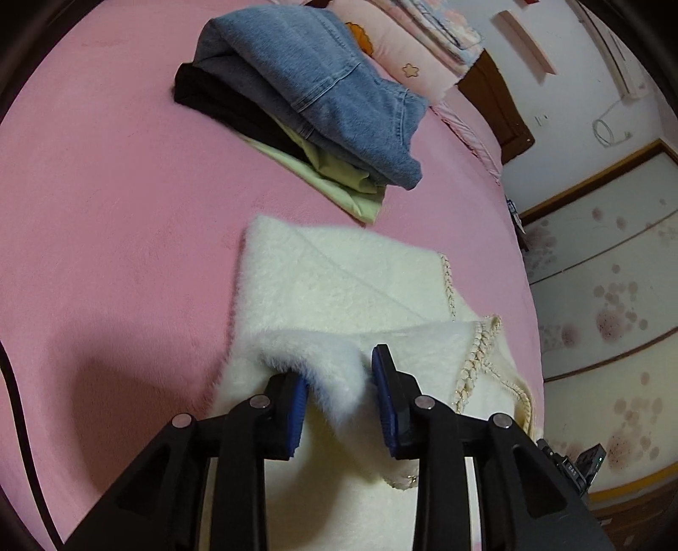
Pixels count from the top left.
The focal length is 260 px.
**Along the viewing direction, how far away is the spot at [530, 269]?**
Approx. 1521 millimeters

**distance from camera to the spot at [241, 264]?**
Approx. 164 millimeters

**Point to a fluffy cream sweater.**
[339, 288]

